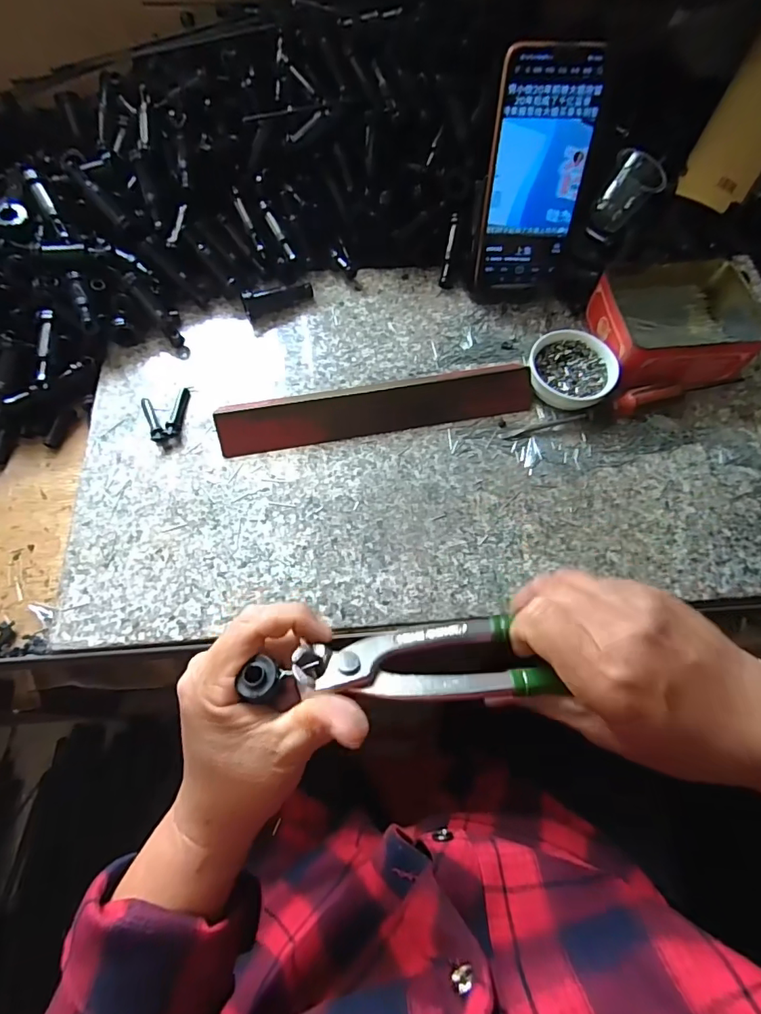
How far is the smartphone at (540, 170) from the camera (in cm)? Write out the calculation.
Opposite edges: (559, 41), (519, 293)
True span parallel to the image plane ≈ 20.7 cm
Span in pixels = √((559 - 519)² + (293 - 41)²) = 255 px
Focal length ≈ 490 px
Depth = focal length · true span / span in pixels = 490 · 20.7 / 255 = 39.8 cm
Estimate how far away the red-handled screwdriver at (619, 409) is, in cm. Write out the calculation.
Opposite edges: (515, 440), (673, 386)
True span parallel to the image plane ≈ 13.5 cm
Span in pixels = √((673 - 515)² + (440 - 386)²) = 167 px
Depth = focal length · true span / span in pixels = 490 · 13.5 / 167 = 39.6 cm
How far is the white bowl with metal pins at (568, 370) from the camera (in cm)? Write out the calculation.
Opposite edges: (528, 367), (619, 367)
True span parallel to the image plane ≈ 7.8 cm
Span in pixels = 619 - 528 = 91 px
Depth = focal length · true span / span in pixels = 490 · 7.8 / 91 = 42.0 cm
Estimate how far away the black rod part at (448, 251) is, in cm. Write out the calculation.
Opposite edges: (453, 212), (444, 289)
True span parallel to the image plane ≈ 7.4 cm
Span in pixels = √((453 - 444)² + (289 - 212)²) = 78 px
Depth = focal length · true span / span in pixels = 490 · 7.4 / 78 = 46.5 cm
